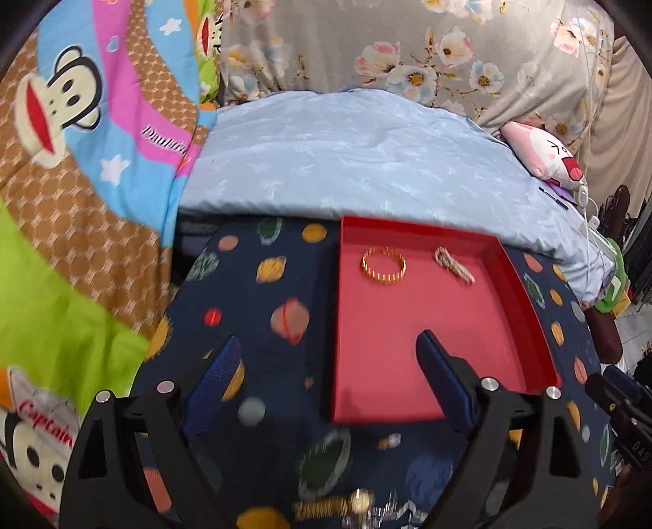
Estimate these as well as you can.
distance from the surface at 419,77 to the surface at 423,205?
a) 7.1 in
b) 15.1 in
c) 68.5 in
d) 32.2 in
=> d)
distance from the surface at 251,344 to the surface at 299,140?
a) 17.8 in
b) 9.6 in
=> a)
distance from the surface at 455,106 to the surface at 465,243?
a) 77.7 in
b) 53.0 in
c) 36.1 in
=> c)
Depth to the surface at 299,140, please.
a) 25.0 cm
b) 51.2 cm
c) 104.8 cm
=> b)
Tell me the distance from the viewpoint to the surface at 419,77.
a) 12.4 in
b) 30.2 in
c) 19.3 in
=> b)
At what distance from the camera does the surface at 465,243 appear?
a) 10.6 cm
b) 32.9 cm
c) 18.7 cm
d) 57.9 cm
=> b)
